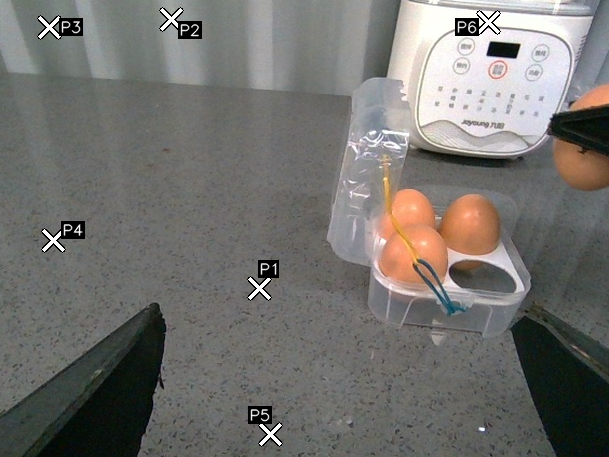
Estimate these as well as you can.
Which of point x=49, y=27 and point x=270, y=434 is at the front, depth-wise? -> point x=270, y=434
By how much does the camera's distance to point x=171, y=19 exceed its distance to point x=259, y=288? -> approximately 40.5 cm
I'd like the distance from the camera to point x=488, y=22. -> approximately 44.3 cm
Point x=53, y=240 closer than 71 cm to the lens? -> yes
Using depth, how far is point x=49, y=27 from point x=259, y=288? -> approximately 70.0 cm
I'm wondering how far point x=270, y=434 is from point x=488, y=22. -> approximately 44.0 cm
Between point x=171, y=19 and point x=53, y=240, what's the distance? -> approximately 51.6 cm
